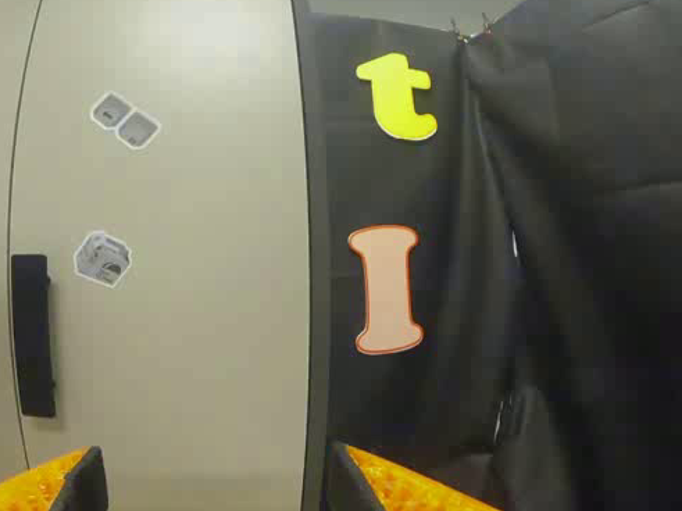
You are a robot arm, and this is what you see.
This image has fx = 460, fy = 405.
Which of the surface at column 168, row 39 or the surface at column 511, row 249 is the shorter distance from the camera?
the surface at column 168, row 39

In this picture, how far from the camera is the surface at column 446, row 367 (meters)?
approx. 1.007 metres

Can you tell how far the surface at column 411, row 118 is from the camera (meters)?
approx. 1.066 metres

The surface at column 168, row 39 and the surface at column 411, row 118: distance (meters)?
approx. 0.818 metres

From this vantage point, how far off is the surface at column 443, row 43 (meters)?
approx. 1.152 metres

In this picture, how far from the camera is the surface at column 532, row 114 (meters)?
approx. 0.915 metres

